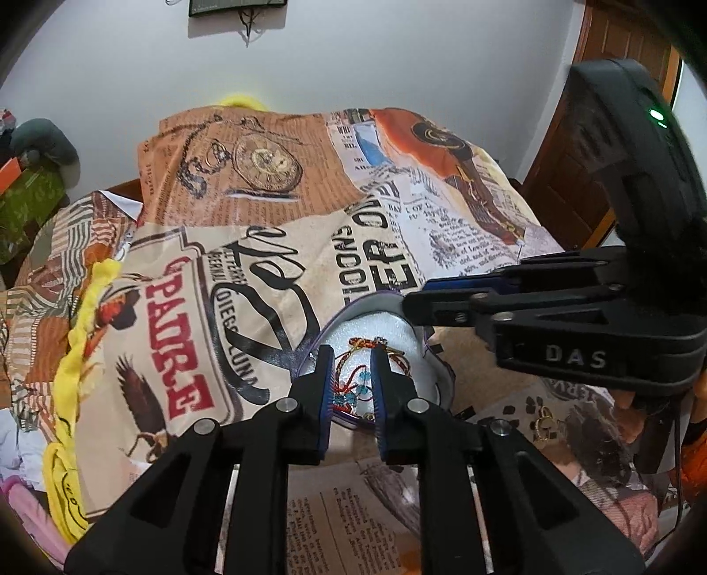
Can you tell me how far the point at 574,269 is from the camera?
10.8 cm

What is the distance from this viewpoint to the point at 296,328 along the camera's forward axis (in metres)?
0.204

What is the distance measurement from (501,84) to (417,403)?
75.85 inches

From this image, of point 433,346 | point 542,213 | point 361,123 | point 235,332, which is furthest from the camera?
point 542,213

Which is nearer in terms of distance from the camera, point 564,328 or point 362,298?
point 564,328

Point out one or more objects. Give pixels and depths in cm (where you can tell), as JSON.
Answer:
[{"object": "yellow cloth", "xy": [79, 336]}, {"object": "wooden door", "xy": [563, 186], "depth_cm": 144.7}, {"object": "newspaper-print bedspread", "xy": [265, 266], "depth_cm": 24.6}, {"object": "red-and-gold cord bracelet", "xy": [376, 343]}, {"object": "purple-rimmed round jewelry box", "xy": [385, 305], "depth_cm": 20.2}]

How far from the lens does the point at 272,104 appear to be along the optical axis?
1.009 m

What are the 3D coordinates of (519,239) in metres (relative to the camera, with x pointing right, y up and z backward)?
(0.239, 0.065, -0.336)

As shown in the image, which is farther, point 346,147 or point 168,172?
point 346,147

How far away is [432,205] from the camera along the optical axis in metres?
0.338

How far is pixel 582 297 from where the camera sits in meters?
0.074

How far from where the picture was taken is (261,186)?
0.393m

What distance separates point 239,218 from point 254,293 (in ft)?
0.626

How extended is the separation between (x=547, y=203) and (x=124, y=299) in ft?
7.562

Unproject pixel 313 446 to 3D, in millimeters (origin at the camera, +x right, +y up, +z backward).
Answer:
(-11, -45, -65)

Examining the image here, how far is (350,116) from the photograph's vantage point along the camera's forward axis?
62.8 centimetres

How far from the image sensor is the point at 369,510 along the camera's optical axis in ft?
0.418

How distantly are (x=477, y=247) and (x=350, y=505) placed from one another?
0.271 m
